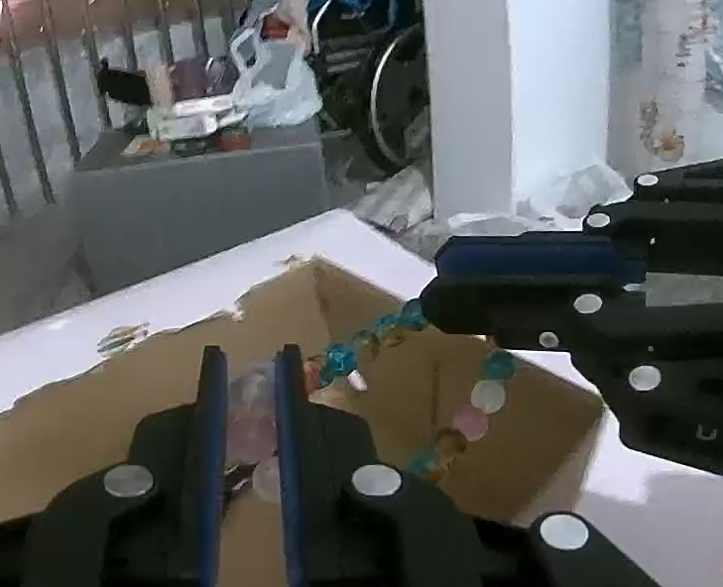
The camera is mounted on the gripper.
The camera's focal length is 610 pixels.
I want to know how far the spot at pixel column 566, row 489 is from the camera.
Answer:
about 0.267 metres
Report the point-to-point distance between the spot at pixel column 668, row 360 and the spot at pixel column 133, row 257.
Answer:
about 1.287 metres
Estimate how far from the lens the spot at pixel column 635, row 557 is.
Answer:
about 0.315 metres
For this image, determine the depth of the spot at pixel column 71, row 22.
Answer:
about 1.894 metres
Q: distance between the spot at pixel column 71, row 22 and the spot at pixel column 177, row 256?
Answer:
about 1.279 metres
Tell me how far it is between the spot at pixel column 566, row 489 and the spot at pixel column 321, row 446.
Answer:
about 0.215 metres
